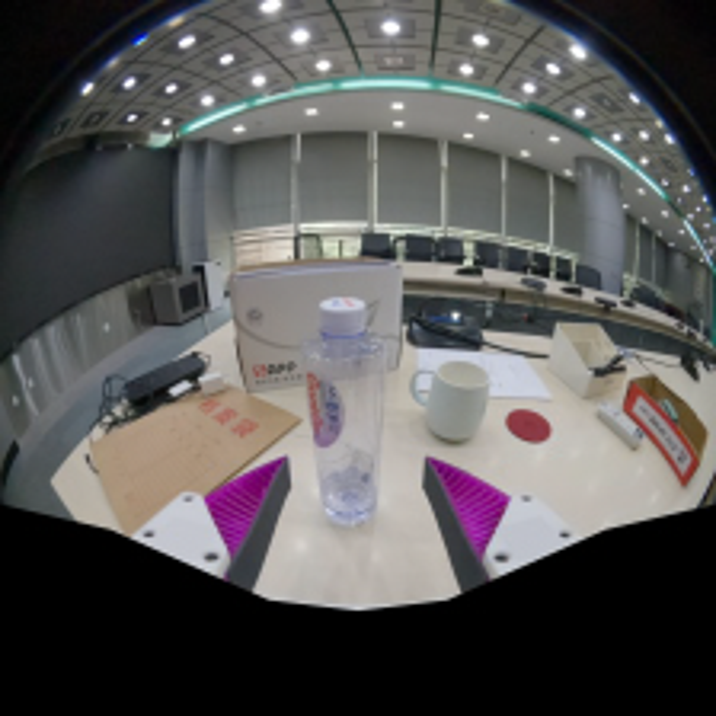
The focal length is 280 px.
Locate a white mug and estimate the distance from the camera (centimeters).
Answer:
(458,401), 35.4 centimeters

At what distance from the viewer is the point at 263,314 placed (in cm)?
45.0

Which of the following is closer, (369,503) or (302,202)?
(369,503)

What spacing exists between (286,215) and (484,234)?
3.868 m

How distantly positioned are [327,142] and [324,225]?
1.699 m

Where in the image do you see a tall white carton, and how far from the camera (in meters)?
(273, 314), 0.456 meters

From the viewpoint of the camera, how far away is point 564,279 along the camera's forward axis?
4902 mm

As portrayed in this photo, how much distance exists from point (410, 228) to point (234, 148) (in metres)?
3.847

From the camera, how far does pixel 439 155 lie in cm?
413.2

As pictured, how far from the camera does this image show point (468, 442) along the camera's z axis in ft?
1.262

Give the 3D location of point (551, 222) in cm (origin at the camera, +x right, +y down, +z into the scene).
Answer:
(432.2, -303.1, 459.0)

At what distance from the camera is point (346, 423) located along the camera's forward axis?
0.205 meters

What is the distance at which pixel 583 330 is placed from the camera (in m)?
0.559

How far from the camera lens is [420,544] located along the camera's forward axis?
24.0cm

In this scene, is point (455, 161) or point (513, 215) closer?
point (455, 161)

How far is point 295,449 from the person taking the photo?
377 millimetres

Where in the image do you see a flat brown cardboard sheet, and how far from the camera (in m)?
(177, 452), 0.337 m

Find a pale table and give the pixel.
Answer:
[592, 487]

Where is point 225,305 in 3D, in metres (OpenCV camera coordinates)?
(-2.206, -0.842, 4.162)

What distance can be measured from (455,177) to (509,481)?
566.4 cm

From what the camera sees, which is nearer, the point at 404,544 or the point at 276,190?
the point at 404,544

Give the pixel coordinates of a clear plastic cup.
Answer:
(350,449)
